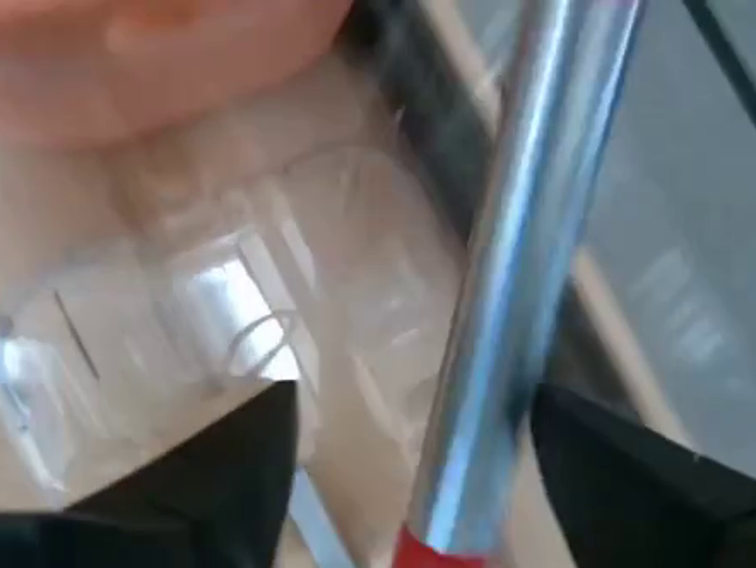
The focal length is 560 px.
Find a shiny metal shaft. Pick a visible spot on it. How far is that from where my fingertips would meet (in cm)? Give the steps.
Where the fingertips would meet: pixel (420, 405), depth ≈ 10.9 cm
Shiny metal shaft: pixel (578, 31), depth ≈ 8.8 cm
Ahead = object depth - fingertip depth = 8.8 - 10.9 = -2.1 cm
Right of the fingertips ≈ 2.3 cm
Down from the fingertips ≈ -6.3 cm
Distance = sqrt(ahead^2 + right^2 + down^2) = sqrt((-2.1)^2 + 2.3^2 + (-6.3)^2) = 7.0 cm
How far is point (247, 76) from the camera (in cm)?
17.1
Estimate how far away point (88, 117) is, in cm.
14.9
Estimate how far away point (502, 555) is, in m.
0.181
